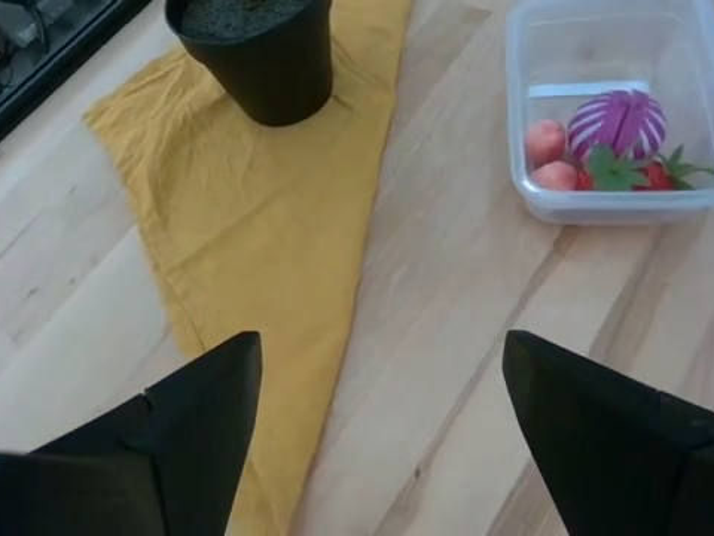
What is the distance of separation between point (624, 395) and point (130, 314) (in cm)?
33.5

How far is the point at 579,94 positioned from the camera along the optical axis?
1.169 ft

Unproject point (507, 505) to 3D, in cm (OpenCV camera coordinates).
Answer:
(7.8, 12.2, 24.8)

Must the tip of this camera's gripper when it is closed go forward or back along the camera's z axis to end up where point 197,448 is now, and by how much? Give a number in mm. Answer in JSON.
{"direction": "back", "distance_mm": 39}

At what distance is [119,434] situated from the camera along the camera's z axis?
61 mm

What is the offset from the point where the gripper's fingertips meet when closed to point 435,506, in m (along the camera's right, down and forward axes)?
(0.034, 0.106, 0.143)

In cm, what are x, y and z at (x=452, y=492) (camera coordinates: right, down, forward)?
(5.1, 11.9, 25.5)

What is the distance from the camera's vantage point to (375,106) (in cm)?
38.1

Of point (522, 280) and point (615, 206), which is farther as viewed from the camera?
point (522, 280)

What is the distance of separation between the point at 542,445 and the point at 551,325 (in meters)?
0.210

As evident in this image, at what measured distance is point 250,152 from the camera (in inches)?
15.28

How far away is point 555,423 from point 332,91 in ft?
1.186

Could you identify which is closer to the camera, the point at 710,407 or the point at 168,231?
the point at 710,407

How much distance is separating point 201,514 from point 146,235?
0.332m

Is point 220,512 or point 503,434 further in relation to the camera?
point 503,434

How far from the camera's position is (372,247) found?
33.0 centimetres

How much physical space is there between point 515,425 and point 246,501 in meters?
0.152

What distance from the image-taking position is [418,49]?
16.06 inches

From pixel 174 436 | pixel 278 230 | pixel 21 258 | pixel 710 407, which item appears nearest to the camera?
pixel 174 436

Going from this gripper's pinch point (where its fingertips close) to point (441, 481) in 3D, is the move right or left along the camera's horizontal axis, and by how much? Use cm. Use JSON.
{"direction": "right", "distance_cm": 3.8}

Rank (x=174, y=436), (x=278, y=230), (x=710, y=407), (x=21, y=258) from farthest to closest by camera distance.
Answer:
(x=21, y=258)
(x=278, y=230)
(x=710, y=407)
(x=174, y=436)

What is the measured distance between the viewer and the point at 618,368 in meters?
0.269

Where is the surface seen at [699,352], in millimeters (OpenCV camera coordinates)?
(187, 46, 265)

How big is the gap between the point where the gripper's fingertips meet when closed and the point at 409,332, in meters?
0.192

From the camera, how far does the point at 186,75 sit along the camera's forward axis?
17.38 inches

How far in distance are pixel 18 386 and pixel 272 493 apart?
0.210 meters

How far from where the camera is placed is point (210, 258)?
1.137 ft
